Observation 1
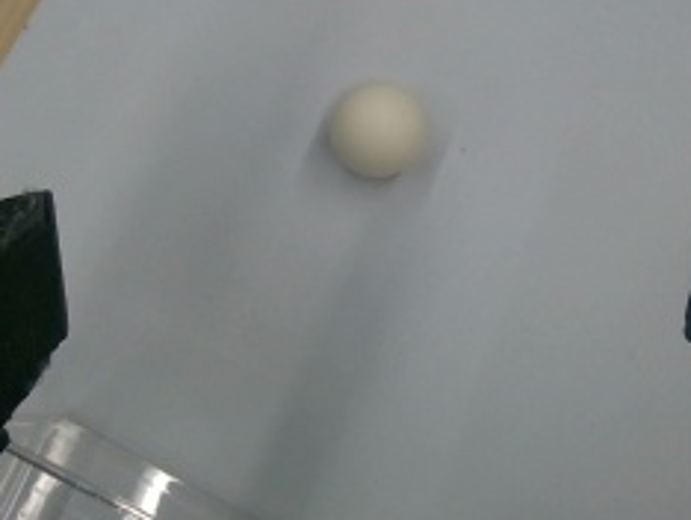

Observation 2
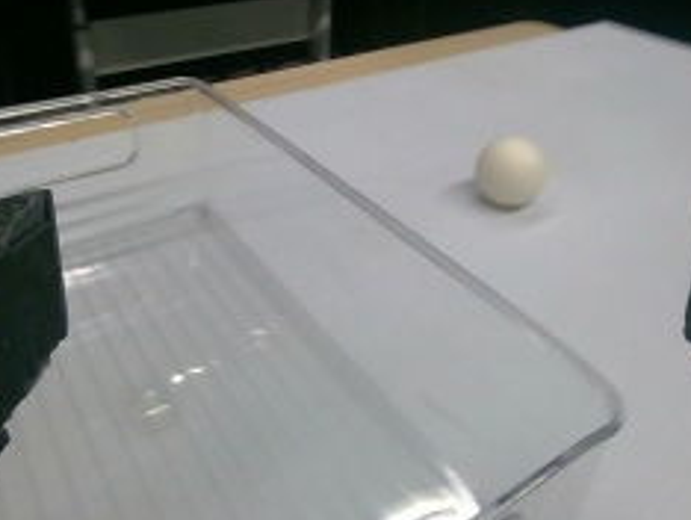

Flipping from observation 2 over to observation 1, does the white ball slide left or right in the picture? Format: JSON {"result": "left"}
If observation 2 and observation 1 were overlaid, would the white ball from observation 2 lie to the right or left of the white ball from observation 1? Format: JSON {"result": "right"}
